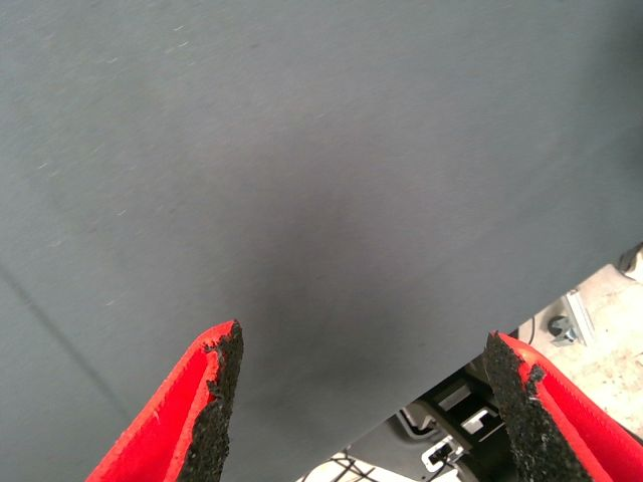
Prompt: Which is the more distant of the surface at (515, 37) and the surface at (49, 192)?
(a) the surface at (515, 37)
(b) the surface at (49, 192)
Response: a

Prompt: Which is the more distant of the surface at (225, 81) and the surface at (469, 134)?
(a) the surface at (469, 134)
(b) the surface at (225, 81)
Response: a

Prompt: The surface at (282, 271) is how far from the camera?
(a) 19.3cm
(b) 9.2cm
Response: a

Prompt: What distance is the surface at (75, 352) from the camera at?
(a) 9.0cm
(b) 17.8cm
Response: b

Prompt: How far is the surface at (134, 24) from where the picture was taken?
(a) 23.2cm
(b) 16.3cm
(c) 33.0cm
(d) 46.9cm
Response: b

Prompt: How far is the surface at (134, 24) located from the surface at (225, 81)?
(a) 1.2cm
(b) 2.2cm
(c) 4.3cm
Response: c

